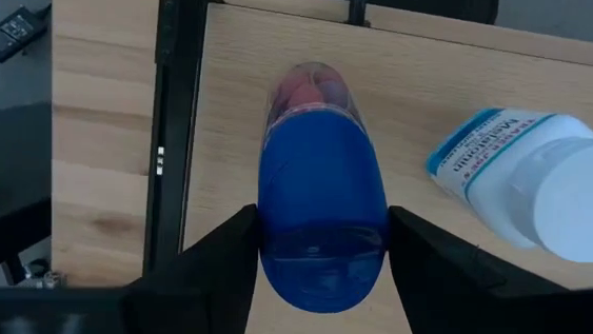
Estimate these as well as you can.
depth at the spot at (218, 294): 6 cm
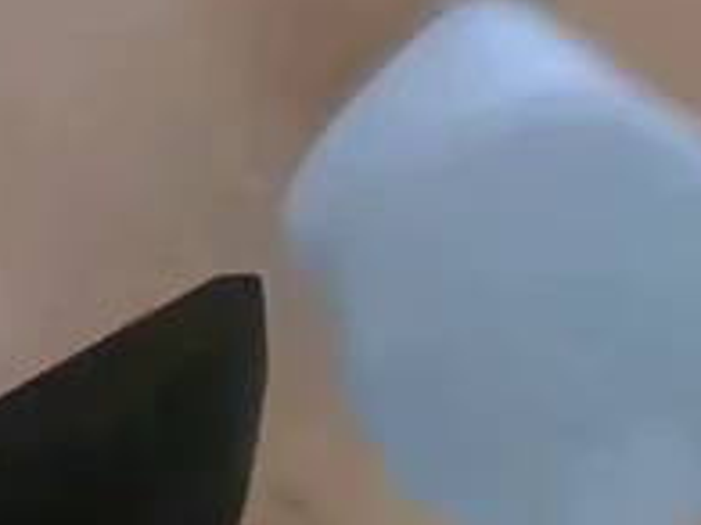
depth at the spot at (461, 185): 11 cm
